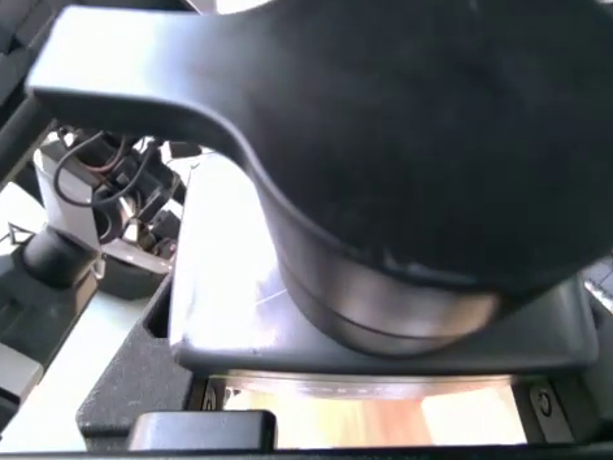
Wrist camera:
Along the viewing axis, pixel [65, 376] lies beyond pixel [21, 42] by 117cm.
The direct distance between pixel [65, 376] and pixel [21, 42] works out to 144cm.
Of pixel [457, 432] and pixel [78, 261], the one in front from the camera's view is pixel [78, 261].
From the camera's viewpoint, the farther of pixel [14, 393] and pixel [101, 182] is pixel [101, 182].
